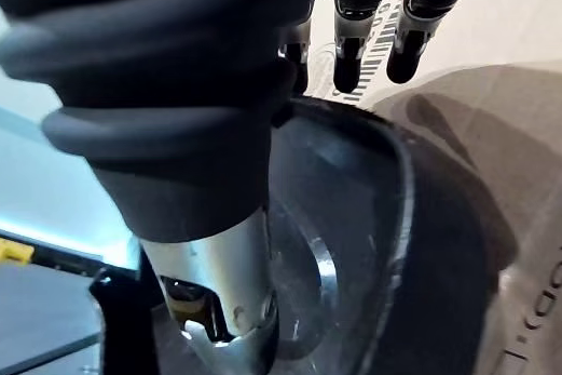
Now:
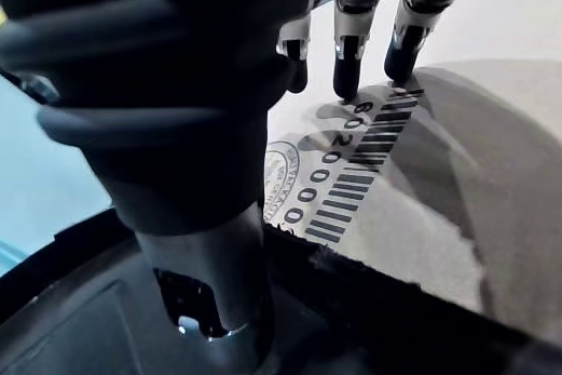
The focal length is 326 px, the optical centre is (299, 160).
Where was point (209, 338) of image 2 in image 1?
on the gripper
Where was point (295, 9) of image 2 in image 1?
on the gripper
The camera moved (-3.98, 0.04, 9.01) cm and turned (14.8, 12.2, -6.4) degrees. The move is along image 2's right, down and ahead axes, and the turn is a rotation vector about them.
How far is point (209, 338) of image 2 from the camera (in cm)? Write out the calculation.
In image 1: it moves with the camera, so can't triangulate
Estimated depth ≈ 8.1 cm
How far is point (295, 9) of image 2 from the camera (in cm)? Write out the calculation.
In image 1: it moves with the camera, so can't triangulate
Estimated depth ≈ 5.4 cm
